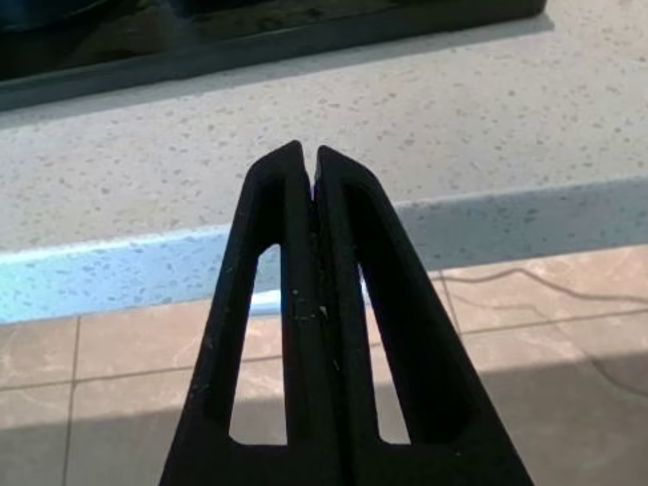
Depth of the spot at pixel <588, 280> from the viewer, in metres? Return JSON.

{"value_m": 1.431}

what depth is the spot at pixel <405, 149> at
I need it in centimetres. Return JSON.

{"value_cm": 37.8}

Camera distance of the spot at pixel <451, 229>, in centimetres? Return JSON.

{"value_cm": 36.3}

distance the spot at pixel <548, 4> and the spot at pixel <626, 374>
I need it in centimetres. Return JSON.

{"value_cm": 97.3}

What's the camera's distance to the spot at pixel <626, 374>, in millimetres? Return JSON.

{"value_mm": 1316}

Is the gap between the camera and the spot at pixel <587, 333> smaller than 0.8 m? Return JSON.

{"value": false}

